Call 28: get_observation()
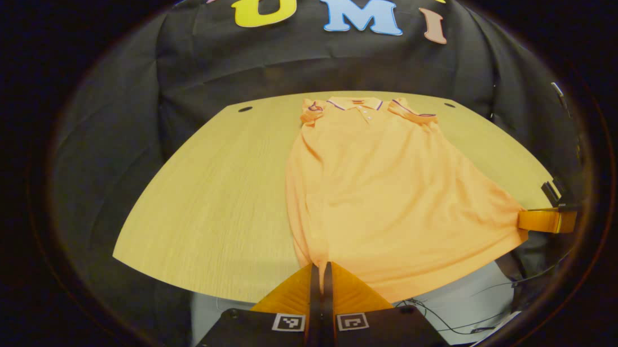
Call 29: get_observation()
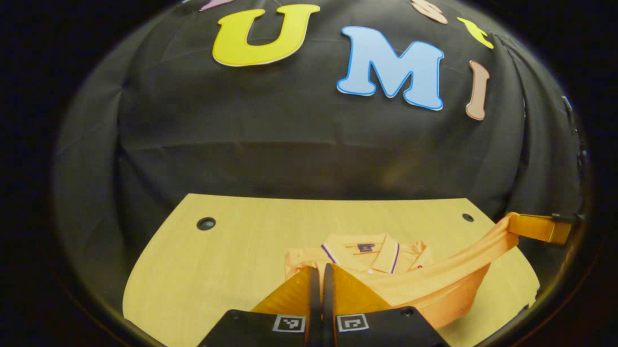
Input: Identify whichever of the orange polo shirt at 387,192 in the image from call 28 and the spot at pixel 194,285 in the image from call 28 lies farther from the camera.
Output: the orange polo shirt at 387,192 in the image from call 28
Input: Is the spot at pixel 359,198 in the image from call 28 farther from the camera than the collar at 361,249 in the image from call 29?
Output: no
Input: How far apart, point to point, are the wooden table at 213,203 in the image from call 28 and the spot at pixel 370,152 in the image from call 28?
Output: 0.288 meters
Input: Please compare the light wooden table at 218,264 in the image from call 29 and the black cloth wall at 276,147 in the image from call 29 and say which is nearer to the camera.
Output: the light wooden table
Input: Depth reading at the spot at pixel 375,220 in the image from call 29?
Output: 0.487 meters
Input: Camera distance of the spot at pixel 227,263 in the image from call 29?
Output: 0.317 meters
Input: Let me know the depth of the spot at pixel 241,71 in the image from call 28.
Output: 0.709 meters
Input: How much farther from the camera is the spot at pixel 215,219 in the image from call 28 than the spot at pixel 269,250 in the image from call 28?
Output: 0.047 meters
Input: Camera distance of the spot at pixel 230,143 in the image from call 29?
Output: 0.546 meters
